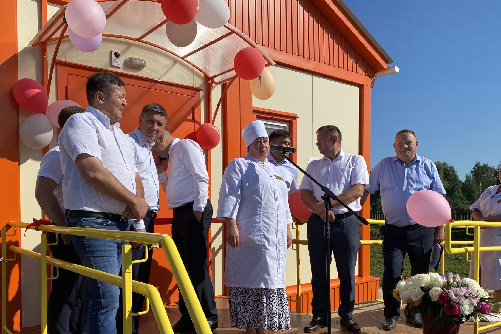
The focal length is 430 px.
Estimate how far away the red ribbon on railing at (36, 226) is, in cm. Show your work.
Edge pixels: (25, 228), (52, 223)
Actual span ≈ 19.3 cm
Span in pixels = √((52 − 25)² + (228 − 223)²) = 27 px
Distance = focal length × actual span ÷ span in pixels = 430 × 19.3 ÷ 27 = 307.4 cm
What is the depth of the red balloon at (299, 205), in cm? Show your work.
Edge pixels: (290, 194), (306, 221)
Actual span ≈ 37.3 cm
Span in pixels = √((306 − 290)² + (221 − 194)²) = 31 px
Distance = focal length × actual span ÷ span in pixels = 430 × 37.3 ÷ 31 = 517.4 cm
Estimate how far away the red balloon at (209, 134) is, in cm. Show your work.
Edge pixels: (208, 122), (208, 149)
Actual span ≈ 31.1 cm
Span in pixels = 149 − 122 = 27 px
Distance = focal length × actual span ÷ span in pixels = 430 × 31.1 ÷ 27 = 495.3 cm
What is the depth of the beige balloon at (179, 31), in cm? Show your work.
Edge pixels: (165, 31), (197, 31)
Actual span ≈ 30.3 cm
Span in pixels = 197 − 165 = 32 px
Distance = focal length × actual span ÷ span in pixels = 430 × 30.3 ÷ 32 = 407.2 cm
